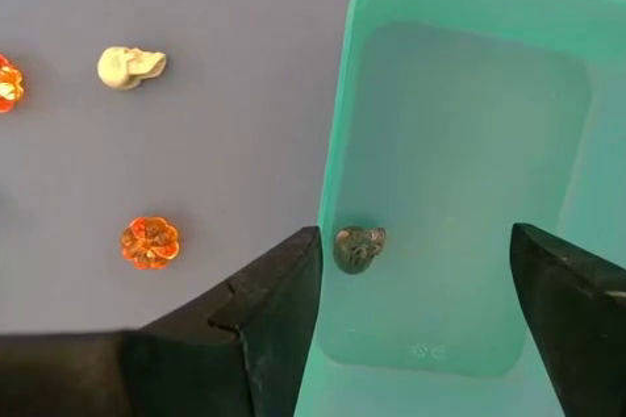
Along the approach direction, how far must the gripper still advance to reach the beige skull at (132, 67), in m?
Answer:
0.074 m
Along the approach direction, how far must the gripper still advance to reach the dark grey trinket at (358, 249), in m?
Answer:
0.076 m
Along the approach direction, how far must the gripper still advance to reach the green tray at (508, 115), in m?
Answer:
0.097 m
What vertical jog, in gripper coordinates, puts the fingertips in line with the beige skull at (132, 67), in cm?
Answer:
up 3.8 cm
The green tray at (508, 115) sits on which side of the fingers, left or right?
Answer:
right
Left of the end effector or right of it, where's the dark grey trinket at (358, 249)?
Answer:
left
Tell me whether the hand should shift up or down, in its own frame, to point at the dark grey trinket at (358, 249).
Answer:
down
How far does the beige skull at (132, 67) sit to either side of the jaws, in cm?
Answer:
left 10.5 cm
